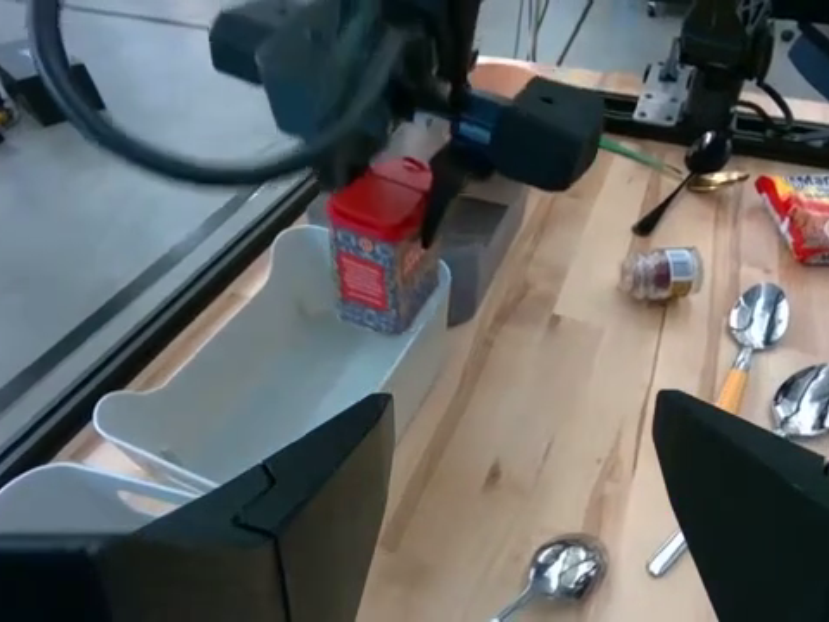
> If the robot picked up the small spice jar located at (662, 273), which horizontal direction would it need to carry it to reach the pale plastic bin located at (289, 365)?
left
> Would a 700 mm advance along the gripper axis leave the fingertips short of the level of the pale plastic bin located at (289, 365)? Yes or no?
No.
